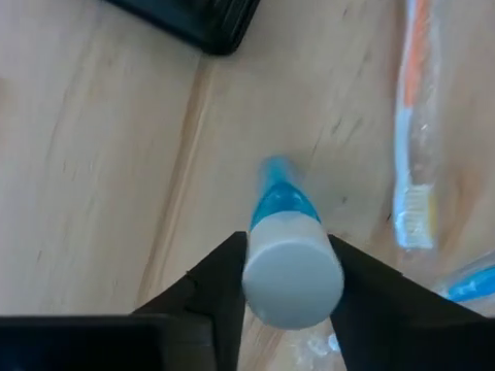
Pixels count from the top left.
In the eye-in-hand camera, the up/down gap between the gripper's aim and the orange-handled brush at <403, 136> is 1 inch up.
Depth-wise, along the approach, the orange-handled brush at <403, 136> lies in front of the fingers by 2 inches.
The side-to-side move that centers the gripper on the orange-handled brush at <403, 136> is 2 inches right.
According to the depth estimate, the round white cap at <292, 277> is 3 inches from the camera.
